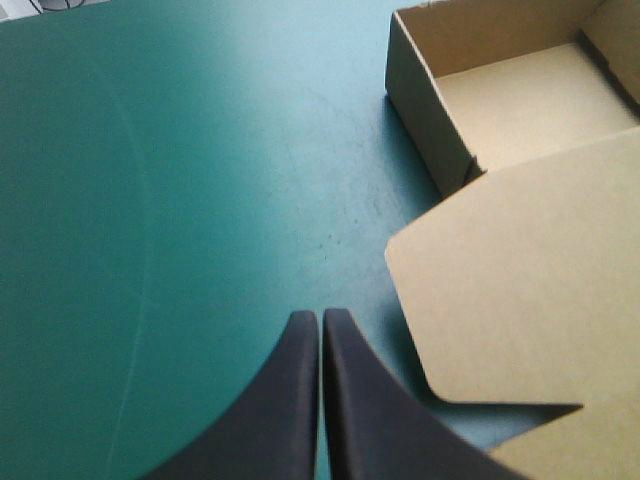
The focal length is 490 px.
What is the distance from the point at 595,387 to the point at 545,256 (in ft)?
0.305

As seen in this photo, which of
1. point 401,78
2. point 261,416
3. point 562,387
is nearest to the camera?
point 261,416

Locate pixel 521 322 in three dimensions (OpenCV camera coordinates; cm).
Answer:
(14.3, 7.5, 34.7)

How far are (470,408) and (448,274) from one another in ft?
0.365

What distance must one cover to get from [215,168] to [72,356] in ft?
0.718

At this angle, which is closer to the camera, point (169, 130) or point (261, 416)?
point (261, 416)

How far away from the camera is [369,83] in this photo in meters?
0.566

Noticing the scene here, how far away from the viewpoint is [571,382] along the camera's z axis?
0.339 meters

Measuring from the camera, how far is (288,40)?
2.005 ft

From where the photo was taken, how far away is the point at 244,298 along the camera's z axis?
1.449 feet

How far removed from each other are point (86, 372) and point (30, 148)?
0.893 ft

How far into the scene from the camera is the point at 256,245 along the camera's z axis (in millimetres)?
468

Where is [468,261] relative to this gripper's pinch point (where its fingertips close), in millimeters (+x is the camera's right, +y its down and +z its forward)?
(108, 2, 236)

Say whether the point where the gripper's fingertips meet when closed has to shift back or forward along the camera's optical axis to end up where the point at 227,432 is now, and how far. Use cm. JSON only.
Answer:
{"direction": "back", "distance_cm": 5.1}

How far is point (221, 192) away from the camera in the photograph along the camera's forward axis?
0.502 metres

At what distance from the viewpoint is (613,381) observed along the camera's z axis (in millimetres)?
340

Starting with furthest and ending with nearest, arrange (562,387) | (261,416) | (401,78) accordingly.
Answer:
(401,78) > (562,387) > (261,416)

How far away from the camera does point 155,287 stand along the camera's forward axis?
1.488 ft

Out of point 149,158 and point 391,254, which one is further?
point 149,158

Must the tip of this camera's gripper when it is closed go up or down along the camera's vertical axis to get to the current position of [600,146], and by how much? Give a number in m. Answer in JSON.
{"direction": "up", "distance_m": 0.082}

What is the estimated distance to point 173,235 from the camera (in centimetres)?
48.1

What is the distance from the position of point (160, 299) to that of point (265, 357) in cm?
11.2

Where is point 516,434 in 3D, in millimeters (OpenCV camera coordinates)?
(148, 163, 370)

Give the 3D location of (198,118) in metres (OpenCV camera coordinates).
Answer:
(-0.132, -0.109, 0.556)

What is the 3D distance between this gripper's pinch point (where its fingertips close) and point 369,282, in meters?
0.325

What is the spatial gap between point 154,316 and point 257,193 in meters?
0.152

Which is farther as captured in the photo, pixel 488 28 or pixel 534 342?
pixel 488 28
